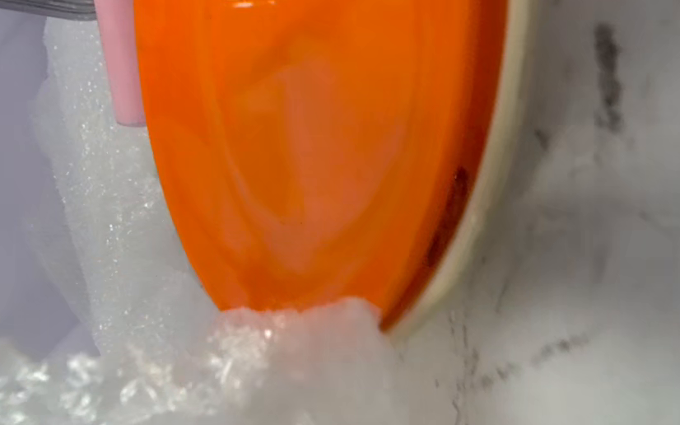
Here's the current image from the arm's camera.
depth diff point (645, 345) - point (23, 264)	-58cm
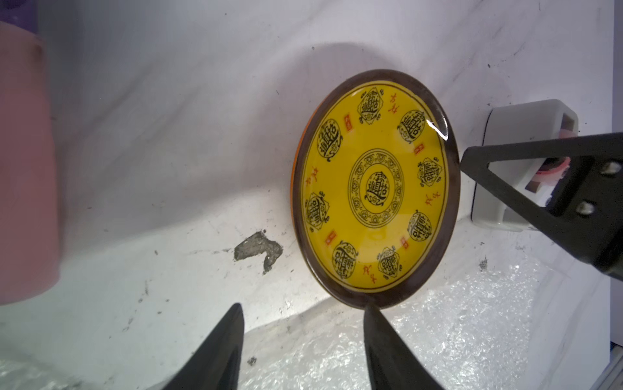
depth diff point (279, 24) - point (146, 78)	2cm
